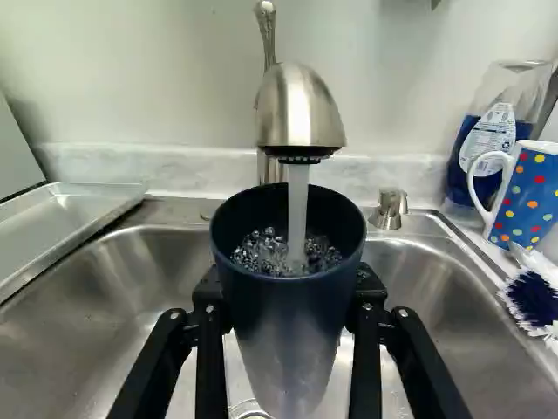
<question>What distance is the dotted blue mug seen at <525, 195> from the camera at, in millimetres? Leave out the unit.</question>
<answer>259</answer>
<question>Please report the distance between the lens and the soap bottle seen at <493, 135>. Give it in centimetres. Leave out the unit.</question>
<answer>29.9</answer>
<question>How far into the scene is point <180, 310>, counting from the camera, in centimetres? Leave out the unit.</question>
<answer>12.4</answer>
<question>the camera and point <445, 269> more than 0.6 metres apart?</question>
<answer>nope</answer>
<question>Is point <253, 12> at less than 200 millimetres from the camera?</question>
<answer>nope</answer>
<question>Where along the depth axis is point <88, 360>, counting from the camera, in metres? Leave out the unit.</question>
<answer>0.264</answer>
